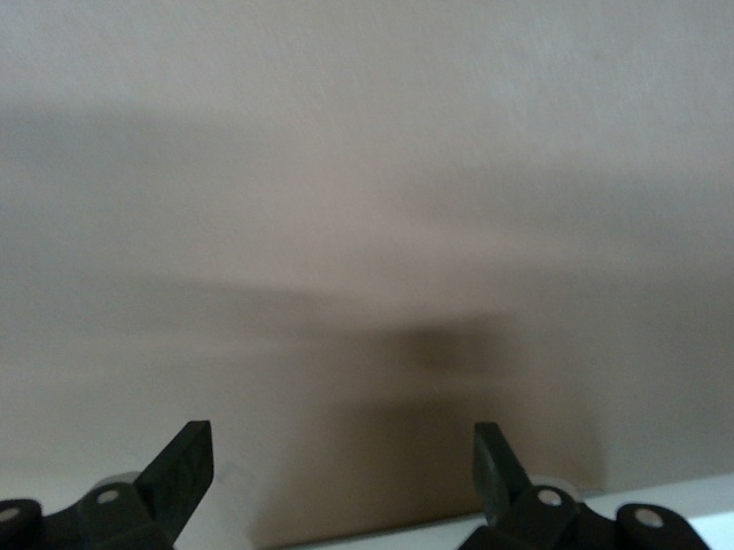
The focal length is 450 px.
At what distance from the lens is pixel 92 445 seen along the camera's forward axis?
293 mm

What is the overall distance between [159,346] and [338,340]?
0.355ft

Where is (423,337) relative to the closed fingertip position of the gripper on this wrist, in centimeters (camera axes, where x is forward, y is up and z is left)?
(10.6, 2.7, -4.3)

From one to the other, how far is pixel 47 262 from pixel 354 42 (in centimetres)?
20.5

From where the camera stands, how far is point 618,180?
0.782 feet

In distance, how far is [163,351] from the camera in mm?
268

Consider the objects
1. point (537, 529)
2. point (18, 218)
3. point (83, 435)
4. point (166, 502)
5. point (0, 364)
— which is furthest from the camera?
point (83, 435)

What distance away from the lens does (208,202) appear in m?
0.236

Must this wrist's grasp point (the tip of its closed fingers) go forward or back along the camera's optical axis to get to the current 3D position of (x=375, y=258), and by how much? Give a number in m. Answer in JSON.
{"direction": "forward", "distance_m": 0.087}

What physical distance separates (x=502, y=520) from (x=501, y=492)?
0.021m

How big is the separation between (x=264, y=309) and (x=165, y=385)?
0.276 ft

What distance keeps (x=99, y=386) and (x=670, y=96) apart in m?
0.363

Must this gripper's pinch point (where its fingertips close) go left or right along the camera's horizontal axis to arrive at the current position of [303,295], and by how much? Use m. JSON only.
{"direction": "left", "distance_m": 0.029}

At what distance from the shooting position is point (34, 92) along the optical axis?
0.703ft

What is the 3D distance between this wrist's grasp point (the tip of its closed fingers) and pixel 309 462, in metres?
0.157

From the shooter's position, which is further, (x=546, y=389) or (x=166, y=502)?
(x=546, y=389)

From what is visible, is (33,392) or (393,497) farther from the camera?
(393,497)

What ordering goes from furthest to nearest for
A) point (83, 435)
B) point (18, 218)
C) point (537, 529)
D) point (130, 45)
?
point (83, 435) > point (18, 218) > point (130, 45) > point (537, 529)

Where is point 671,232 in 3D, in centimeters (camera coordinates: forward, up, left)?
(25.0, 2.7, -17.1)

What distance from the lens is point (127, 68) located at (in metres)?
0.212

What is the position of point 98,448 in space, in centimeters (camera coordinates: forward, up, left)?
(29.4, -11.3, 18.2)

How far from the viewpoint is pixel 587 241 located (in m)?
0.251

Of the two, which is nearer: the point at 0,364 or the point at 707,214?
the point at 707,214

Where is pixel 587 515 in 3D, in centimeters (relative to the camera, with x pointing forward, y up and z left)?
(10.5, -5.6, -5.2)

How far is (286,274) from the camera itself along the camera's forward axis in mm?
253

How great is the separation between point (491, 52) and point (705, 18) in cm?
10.2

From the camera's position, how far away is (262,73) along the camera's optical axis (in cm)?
21.4
